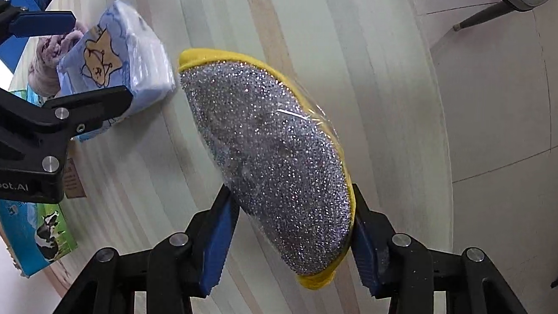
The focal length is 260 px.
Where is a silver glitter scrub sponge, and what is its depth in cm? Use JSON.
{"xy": [273, 149], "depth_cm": 8.6}
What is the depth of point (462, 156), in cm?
79.3
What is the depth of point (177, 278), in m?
0.057
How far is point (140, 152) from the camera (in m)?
0.187
